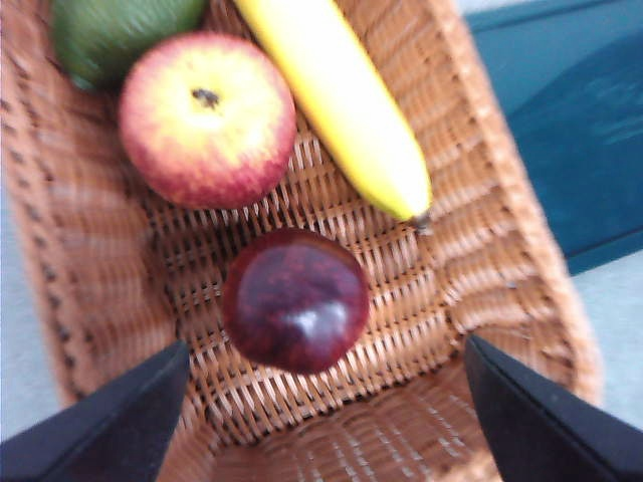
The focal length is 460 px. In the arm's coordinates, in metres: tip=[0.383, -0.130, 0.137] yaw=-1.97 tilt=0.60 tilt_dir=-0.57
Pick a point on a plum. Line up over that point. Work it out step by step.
Plum: pixel (296, 299)
Where the gripper would land: (317, 350)
Gap right in the picture ~ -0.009 m
Gap up in the picture ~ 0.018 m
Picture right, in the arm's axes = (cos(yaw), sin(yaw)) = (cos(-1.97), sin(-1.97)) = (-0.389, -0.921)
Picture up, in the arm's axes = (-sin(yaw), cos(yaw)) = (0.921, -0.389)
Move = gap right * picture right + gap up * picture up = -0.009 * (-0.389, -0.921) + 0.018 * (0.921, -0.389) = (0.020, 0.001) m
Goal = tip + move = (0.383, -0.130) + (0.020, 0.001) = (0.403, -0.129) m
Distance to move = sqrt(0.020**2 + 0.001**2) = 0.02002 m
Lined up already (within 0.02 m)? 0.02002 >= 0.02, so no
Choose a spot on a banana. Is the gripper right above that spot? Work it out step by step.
Banana: pixel (337, 95)
Where the gripper would land: (317, 350)
Gap right in the picture ~ 0.009 m
Gap up in the picture ~ 0.110 m
Picture right, in the arm's axes = (cos(yaw), sin(yaw)) = (cos(-1.97), sin(-1.97)) = (-0.389, -0.921)
Picture up, in the arm's axes = (-sin(yaw), cos(yaw)) = (0.921, -0.389)
Move = gap right * picture right + gap up * picture up = 0.009 * (-0.389, -0.921) + 0.110 * (0.921, -0.389) = (0.098, -0.051) m
Goal = tip + move = (0.383, -0.130) + (0.098, -0.051) = (0.481, -0.181) m
Distance to move = sqrt(0.098**2 + (-0.051)**2) = 0.110 m
Lined up (within 0.02 m)? 0.110 >= 0.02, so no
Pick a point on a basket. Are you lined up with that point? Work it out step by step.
Basket: pixel (502, 261)
Where the gripper would land: (317, 350)
Gap right in the picture ~ 0.084 m
Gap up in the picture ~ 0.039 m
Picture right, in the arm's axes = (cos(yaw), sin(yaw)) = (cos(-1.97), sin(-1.97)) = (-0.389, -0.921)
Picture up, in the arm's axes = (-sin(yaw), cos(yaw)) = (0.921, -0.389)
Move = gap right * picture right + gap up * picture up = 0.084 * (-0.389, -0.921) + 0.039 * (0.921, -0.389) = (0.003, -0.093) m
Goal = tip + move = (0.383, -0.130) + (0.003, -0.093) = (0.386, -0.223) m
Distance to move = sqrt(0.003**2 + (-0.093)**2) = 0.093 m
Lined up (within 0.02 m)? 0.093 >= 0.02, so no
